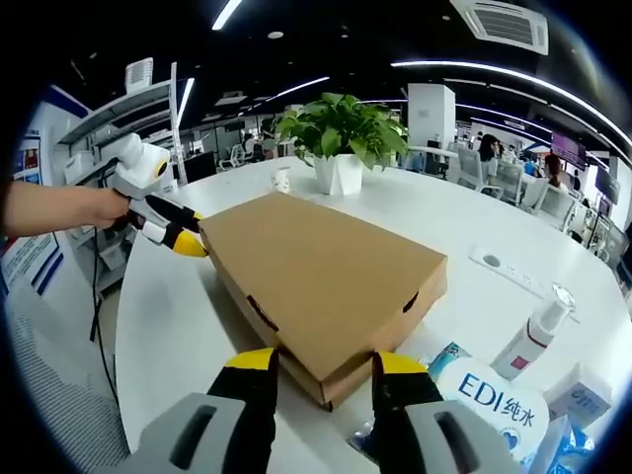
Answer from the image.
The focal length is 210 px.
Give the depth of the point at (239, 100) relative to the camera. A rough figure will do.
around 437 cm
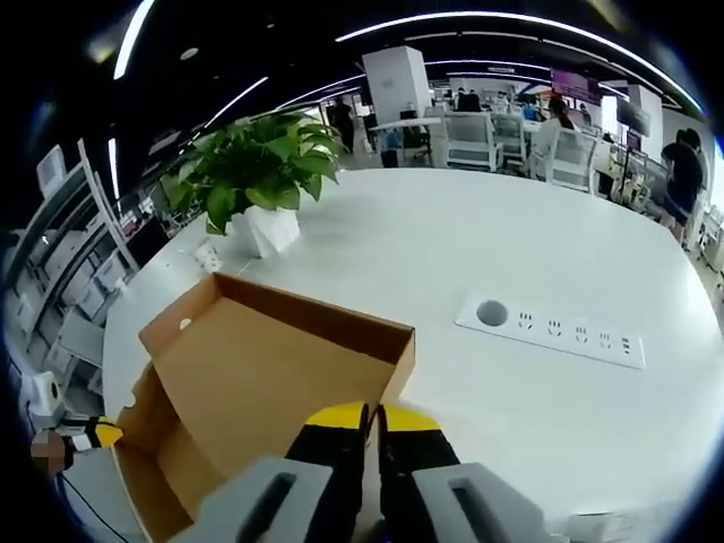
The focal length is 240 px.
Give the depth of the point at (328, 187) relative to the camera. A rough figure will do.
around 79 cm
